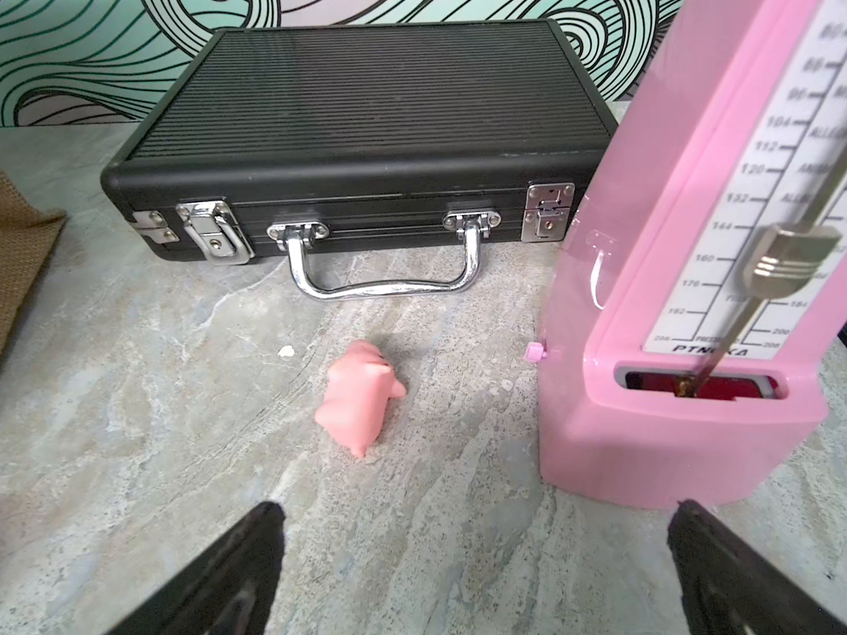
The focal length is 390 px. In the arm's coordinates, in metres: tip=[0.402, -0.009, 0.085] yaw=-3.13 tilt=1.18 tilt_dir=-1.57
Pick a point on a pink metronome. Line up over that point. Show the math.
Pink metronome: pixel (827, 73)
Going straight down, the gripper lands at: (460, 578)
Gap right in the image ≈ 0.074 m
Gap up in the image ≈ 0.066 m
Image right, in the arm's axes = (cos(yaw), sin(yaw)) = (cos(-3.13), sin(-3.13)) = (-1.000, -0.012)
Image up, in the arm's axes = (-sin(yaw), cos(yaw)) = (0.012, -1.000)
Move = gap right * image right + gap up * image up = 0.074 * (-1.000, -0.012) + 0.066 * (0.012, -1.000) = (-0.073, -0.067) m
Goal = tip + move = (0.402, -0.009) + (-0.073, -0.067) = (0.329, -0.076) m
Distance to move = sqrt((-0.073)^2 + (-0.067)^2) = 0.099 m
Lined up before moving (within 0.02 m)? 0.099 >= 0.02, so no
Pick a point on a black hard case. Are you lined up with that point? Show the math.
Black hard case: pixel (367, 128)
Going straight down, the gripper lands at: (460, 578)
Gap right in the image ≈ -0.065 m
Gap up in the image ≈ 0.211 m
Image right, in the arm's axes = (cos(yaw), sin(yaw)) = (cos(-3.13), sin(-3.13)) = (-1.000, -0.012)
Image up, in the arm's axes = (-sin(yaw), cos(yaw)) = (0.012, -1.000)
Move = gap right * image right + gap up * image up = -0.065 * (-1.000, -0.012) + 0.211 * (0.012, -1.000) = (0.068, -0.210) m
Goal = tip + move = (0.402, -0.009) + (0.068, -0.210) = (0.470, -0.219) m
Distance to move = sqrt(0.068^2 + (-0.210)^2) = 0.221 m
Lined up (within 0.02 m)? 0.221 >= 0.02, so no
